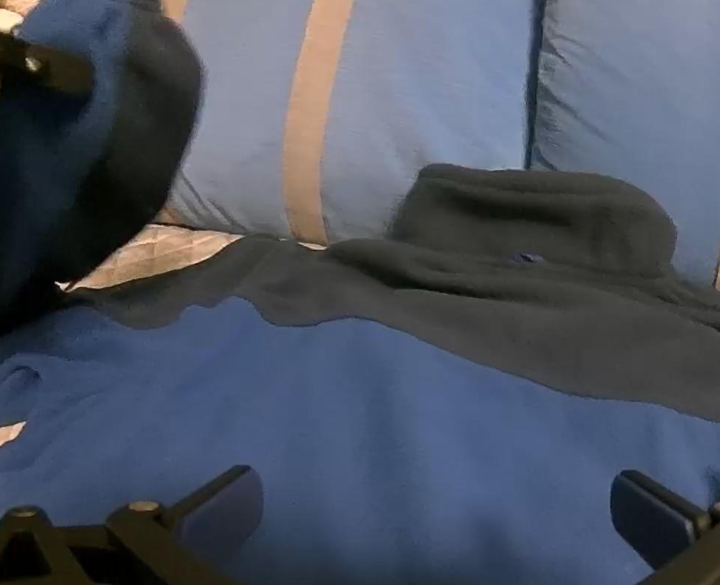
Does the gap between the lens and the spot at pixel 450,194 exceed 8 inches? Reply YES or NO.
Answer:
YES
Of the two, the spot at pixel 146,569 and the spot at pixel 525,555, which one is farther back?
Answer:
I think the spot at pixel 525,555.
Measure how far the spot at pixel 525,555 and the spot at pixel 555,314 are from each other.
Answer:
Close to 6.6 inches.
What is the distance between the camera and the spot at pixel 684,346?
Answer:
It's roughly 11.2 inches from the lens.
